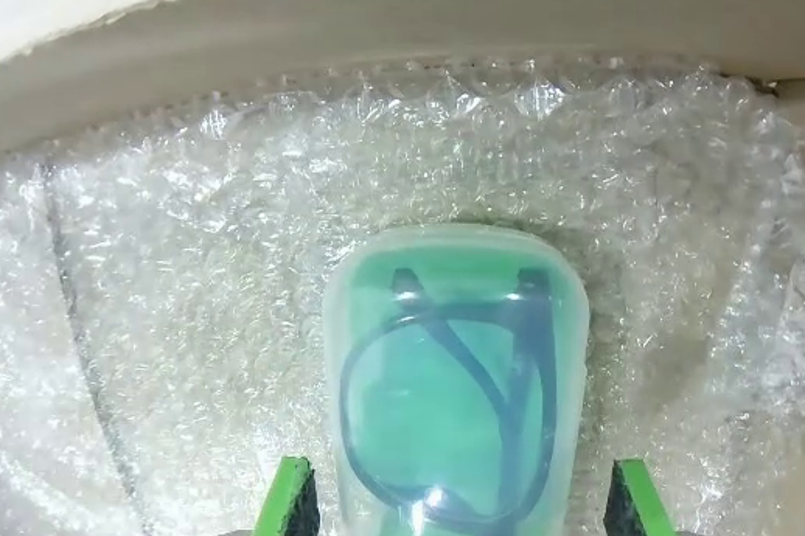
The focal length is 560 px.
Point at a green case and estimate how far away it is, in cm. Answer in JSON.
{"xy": [451, 420], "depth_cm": 12.7}
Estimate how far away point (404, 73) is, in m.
0.126
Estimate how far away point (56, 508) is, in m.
0.180
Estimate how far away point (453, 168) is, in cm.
13.5
